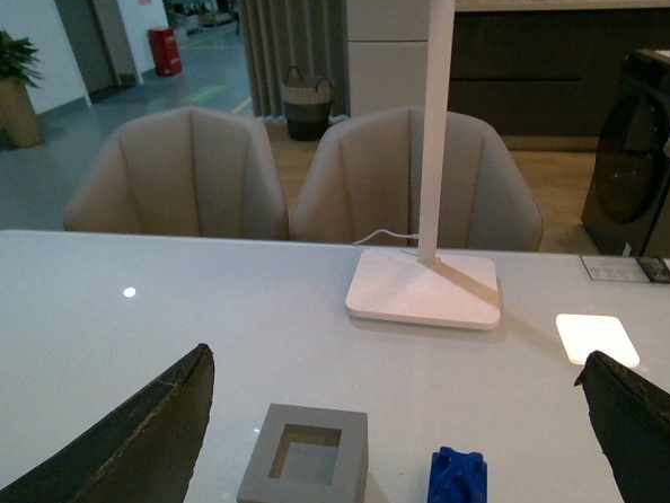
To place the blue block at x=457, y=481 at the horizontal centre of the image, should we move it left or right?
Answer:
left
is the robot hand on the right or left of the gray cube at x=305, y=478 in this shot?
Answer:
right
